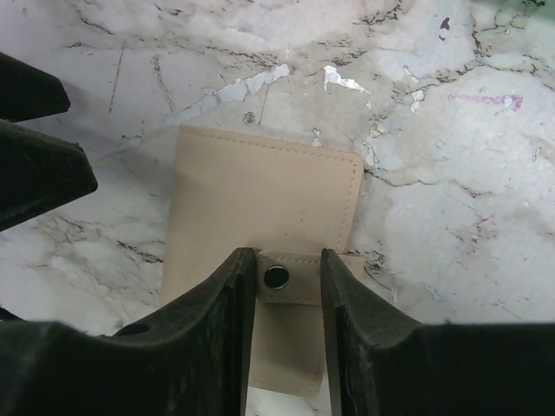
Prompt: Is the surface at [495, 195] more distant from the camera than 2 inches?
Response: Yes

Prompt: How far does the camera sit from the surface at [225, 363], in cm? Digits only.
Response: 8.5

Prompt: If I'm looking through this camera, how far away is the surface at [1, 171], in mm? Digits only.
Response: 93

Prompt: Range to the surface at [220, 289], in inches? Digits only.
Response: 3.9

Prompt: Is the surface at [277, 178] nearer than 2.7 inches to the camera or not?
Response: No

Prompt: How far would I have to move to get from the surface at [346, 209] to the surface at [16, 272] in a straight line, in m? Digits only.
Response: 0.177

